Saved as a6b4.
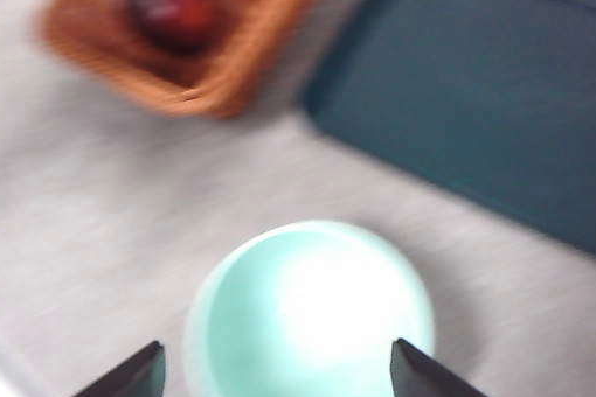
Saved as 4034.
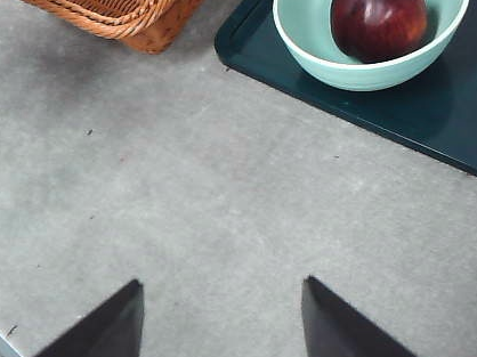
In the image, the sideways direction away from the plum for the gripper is left.
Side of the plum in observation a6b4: left.
